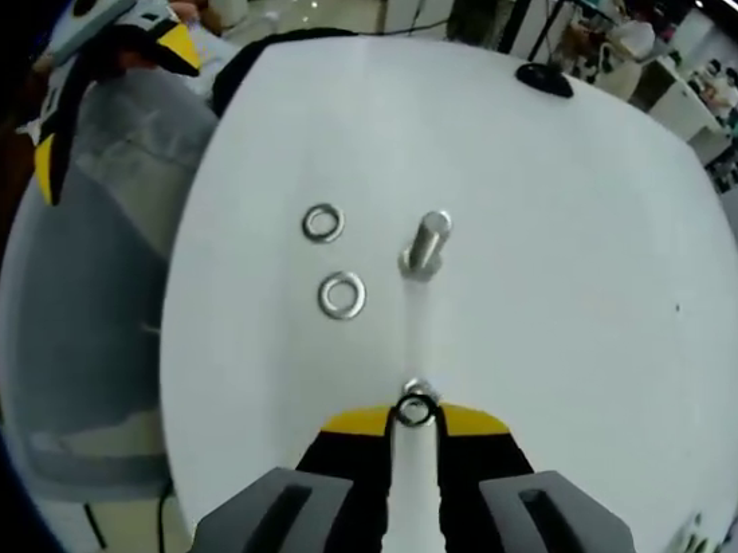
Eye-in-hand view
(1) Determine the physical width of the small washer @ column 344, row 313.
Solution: Edge to edge, the small washer @ column 344, row 313 spans 3.6 cm.
